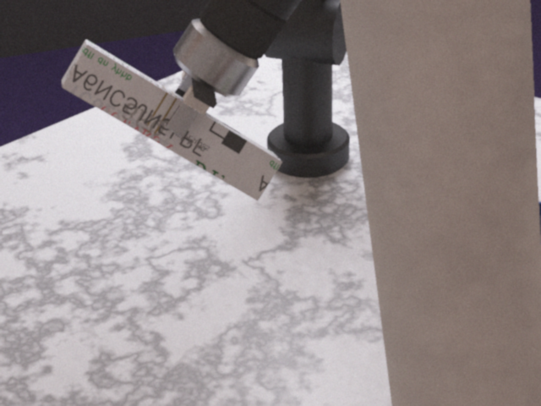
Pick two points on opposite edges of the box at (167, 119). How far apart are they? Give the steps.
True span ≈ 20.0 cm
Edge pixels: (72, 62), (270, 181)
Apparent span = √((270 − 72)² + (181 − 62)²) = 231 px
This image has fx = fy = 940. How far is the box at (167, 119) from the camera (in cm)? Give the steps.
Depth = focal length × true span / apparent span = 940 × 20.0 / 231 = 81.4 cm
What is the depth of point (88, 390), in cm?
89.8
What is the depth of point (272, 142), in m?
1.234
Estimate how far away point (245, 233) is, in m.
1.117
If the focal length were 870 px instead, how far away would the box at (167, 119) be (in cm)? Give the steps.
Depth = focal length × true span / apparent span = 870 × 20.0 / 231 = 75.3 cm
